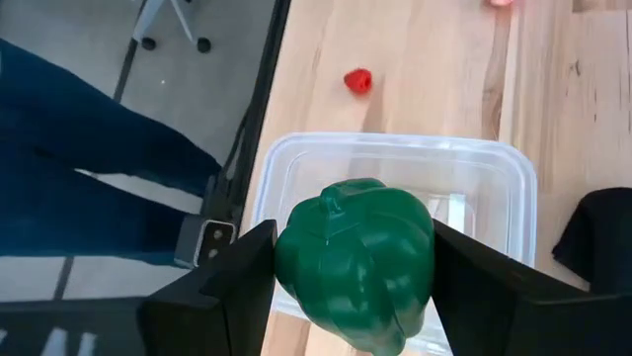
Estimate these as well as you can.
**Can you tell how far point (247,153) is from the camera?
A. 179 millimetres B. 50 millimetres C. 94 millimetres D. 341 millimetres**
D

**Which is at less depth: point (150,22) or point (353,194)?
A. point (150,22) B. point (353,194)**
B

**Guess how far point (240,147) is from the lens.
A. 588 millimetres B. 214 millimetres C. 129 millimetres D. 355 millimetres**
D

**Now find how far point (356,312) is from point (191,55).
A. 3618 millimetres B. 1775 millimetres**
B

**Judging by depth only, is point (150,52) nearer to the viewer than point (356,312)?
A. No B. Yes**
A

